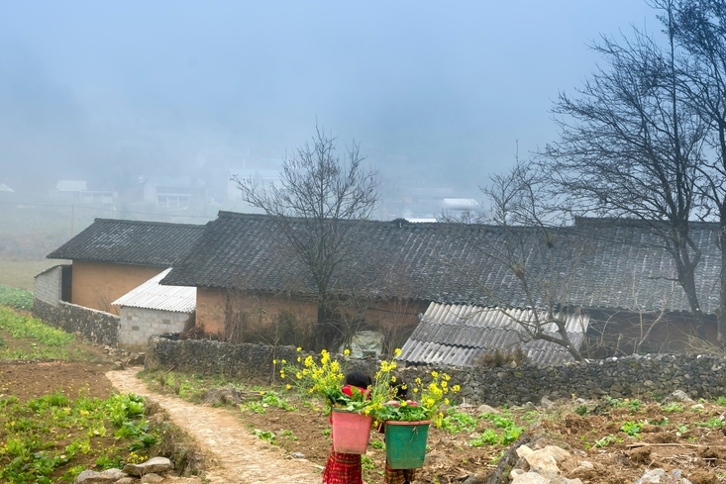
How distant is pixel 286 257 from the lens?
99.5ft

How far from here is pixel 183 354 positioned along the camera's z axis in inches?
995

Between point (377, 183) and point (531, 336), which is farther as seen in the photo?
point (377, 183)

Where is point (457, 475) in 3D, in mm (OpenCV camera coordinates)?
(1195, 2964, 9223)

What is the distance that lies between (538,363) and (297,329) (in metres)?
9.58

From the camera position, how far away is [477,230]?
2904 centimetres

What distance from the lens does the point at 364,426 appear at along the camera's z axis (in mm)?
6929

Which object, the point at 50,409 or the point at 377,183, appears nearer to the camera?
the point at 50,409

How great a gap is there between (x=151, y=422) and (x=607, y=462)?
818 cm

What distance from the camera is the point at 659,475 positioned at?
6523 millimetres

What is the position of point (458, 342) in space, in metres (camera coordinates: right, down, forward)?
(3.10, 3.30, 23.72)

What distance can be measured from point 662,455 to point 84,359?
22.4 meters

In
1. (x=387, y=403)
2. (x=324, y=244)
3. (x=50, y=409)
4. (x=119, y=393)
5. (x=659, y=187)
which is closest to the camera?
(x=387, y=403)

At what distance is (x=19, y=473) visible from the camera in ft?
34.3

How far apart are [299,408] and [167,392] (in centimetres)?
475

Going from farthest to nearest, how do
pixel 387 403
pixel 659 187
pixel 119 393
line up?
pixel 659 187
pixel 119 393
pixel 387 403

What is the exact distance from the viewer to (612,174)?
70.8 ft

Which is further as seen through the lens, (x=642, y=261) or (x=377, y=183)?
(x=377, y=183)

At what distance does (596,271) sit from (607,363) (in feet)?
27.9

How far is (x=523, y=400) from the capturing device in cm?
1805

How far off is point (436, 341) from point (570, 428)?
14263mm

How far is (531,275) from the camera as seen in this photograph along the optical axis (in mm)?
25966

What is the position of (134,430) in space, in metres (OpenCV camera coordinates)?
(-3.73, 3.08, 12.34)
